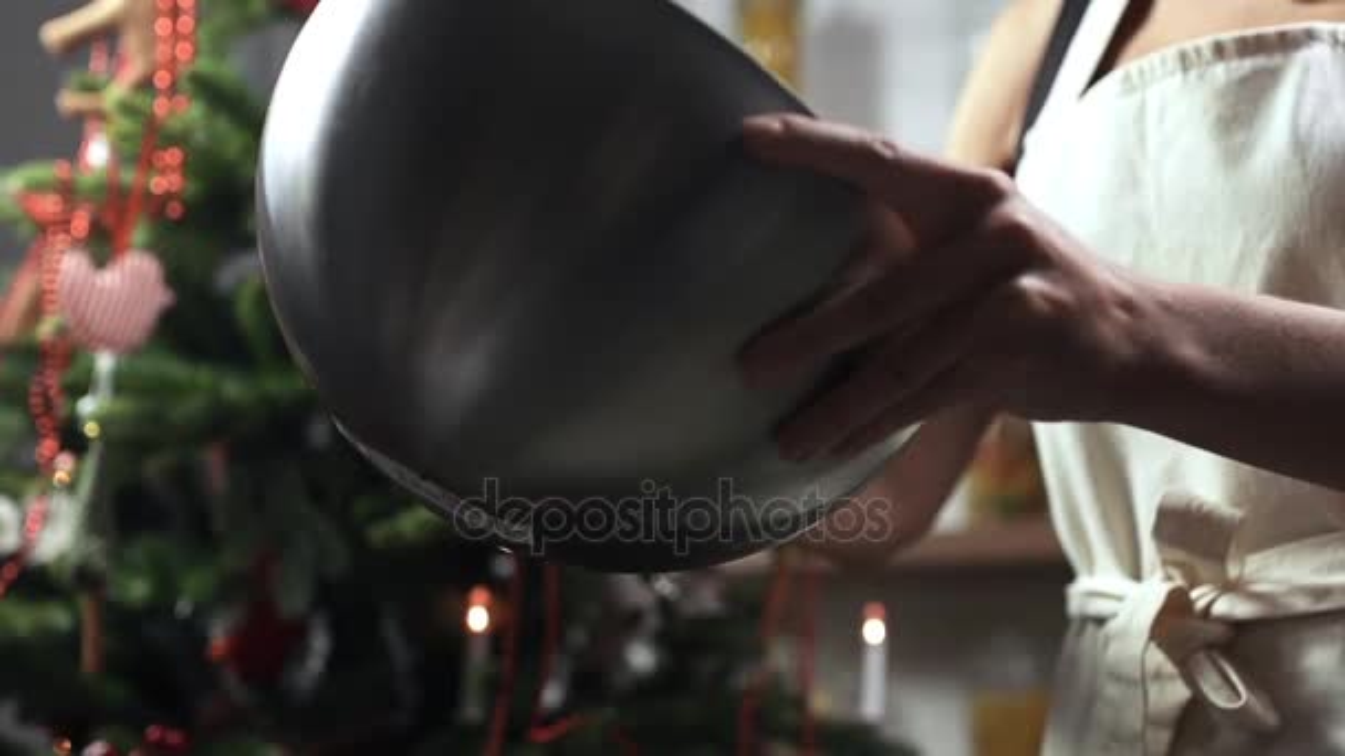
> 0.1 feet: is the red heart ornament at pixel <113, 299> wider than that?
yes
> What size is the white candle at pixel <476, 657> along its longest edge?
0.3 feet
